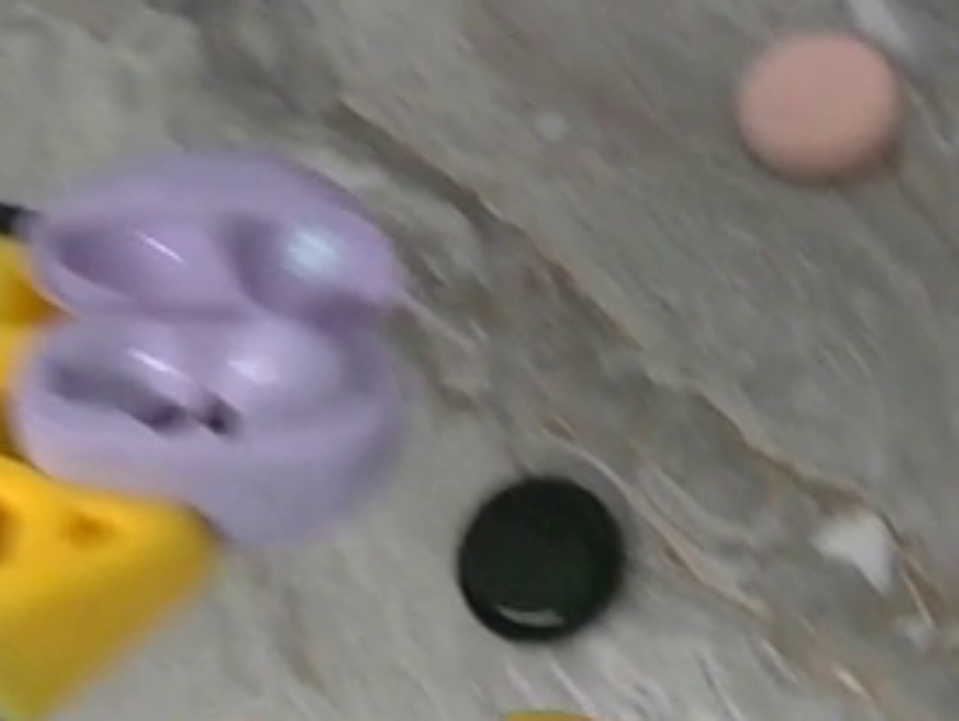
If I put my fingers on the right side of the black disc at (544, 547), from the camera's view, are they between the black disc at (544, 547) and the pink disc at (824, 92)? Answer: yes
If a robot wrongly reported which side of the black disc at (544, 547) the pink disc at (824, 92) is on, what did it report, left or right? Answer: left
